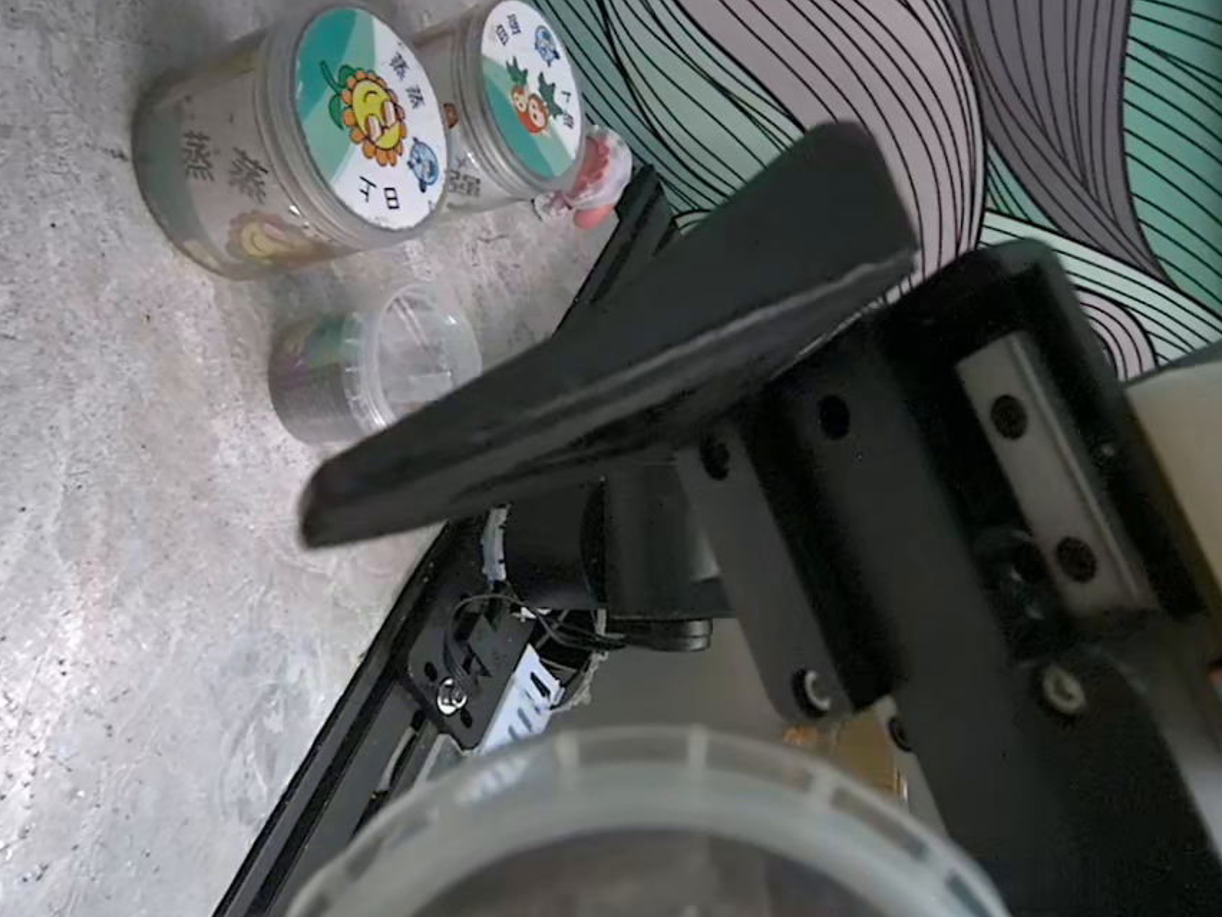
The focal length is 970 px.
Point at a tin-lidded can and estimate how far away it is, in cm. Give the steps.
Position in the image: (286, 141)
Endpoints: (144, 198), (435, 96)
Size in the image = √((435 − 144)² + (198 − 96)²) = 308 px
Actual size ≈ 11.2 cm
Depth = focal length × actual size ÷ size in the image = 970 × 11.2 ÷ 308 = 35.3 cm
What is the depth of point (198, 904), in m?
0.352
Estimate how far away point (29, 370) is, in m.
0.320
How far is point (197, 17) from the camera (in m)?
0.386
